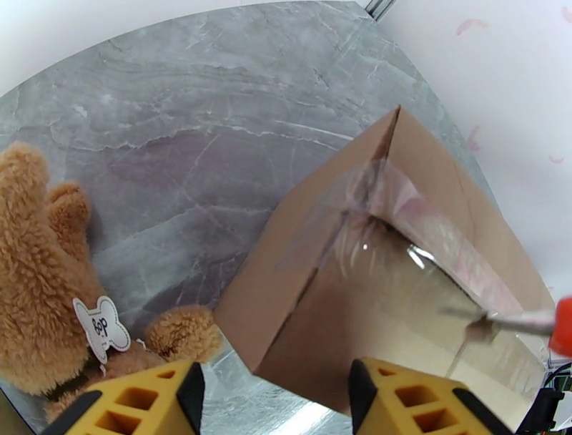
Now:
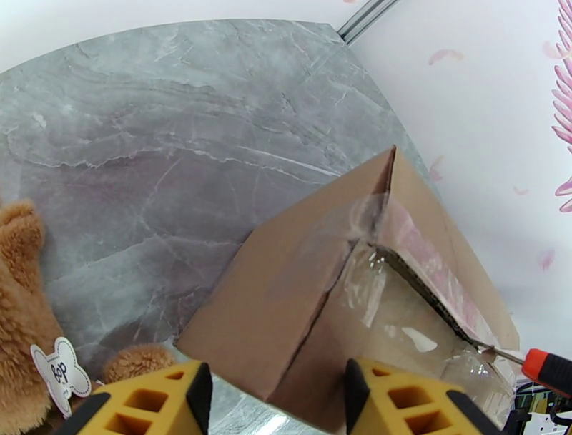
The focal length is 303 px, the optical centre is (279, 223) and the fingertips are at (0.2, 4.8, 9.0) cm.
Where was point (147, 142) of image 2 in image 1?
[186, 122]
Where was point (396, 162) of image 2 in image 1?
[399, 123]
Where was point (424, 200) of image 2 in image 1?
[435, 163]
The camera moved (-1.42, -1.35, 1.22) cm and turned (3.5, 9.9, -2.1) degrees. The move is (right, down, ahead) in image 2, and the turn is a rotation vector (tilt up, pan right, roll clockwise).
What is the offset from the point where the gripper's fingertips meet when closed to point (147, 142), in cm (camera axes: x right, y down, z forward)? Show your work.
Same point in image 1: (186, 122)
Lens distortion: too large to triangulate
Estimated depth ≈ 24.8 cm
Right of the camera ≈ -12.1 cm
Down from the camera ≈ -7.3 cm
From the fingertips = (right, down, depth) − fingertips = (-12.1, -7.3, 24.8) − (0.2, 4.8, 9.0) = (-12.3, -12.1, 15.8) cm
Between the fingers? no
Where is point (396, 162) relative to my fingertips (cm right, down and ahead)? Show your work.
Same point in image 1: (399, 123)
Lens distortion: too large to triangulate
Estimated depth ≈ 12.3 cm
Right of the camera ≈ 5.1 cm
Down from the camera ≈ -2.7 cm
From the fingertips = (right, down, depth) − fingertips = (5.1, -2.7, 12.3) − (0.2, 4.8, 9.0) = (4.9, -7.5, 3.3) cm
Between the fingers? no
